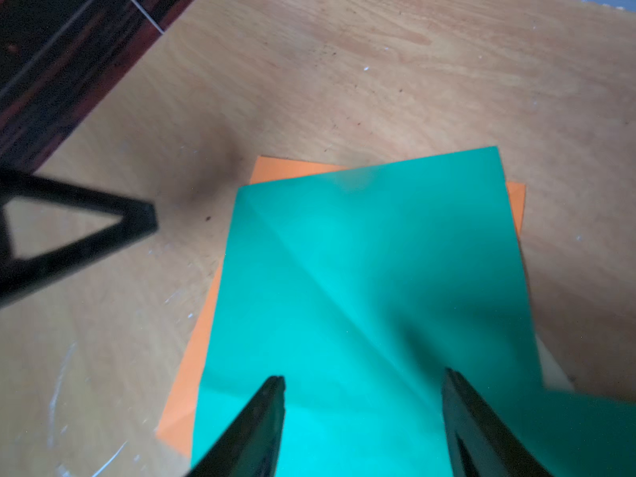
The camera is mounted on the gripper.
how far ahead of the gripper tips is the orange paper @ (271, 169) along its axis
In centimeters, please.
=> 14.5 centimeters
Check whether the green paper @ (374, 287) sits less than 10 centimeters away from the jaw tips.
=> yes
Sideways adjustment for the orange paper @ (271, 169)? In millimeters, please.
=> 68 millimeters left
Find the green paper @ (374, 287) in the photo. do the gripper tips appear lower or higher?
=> lower
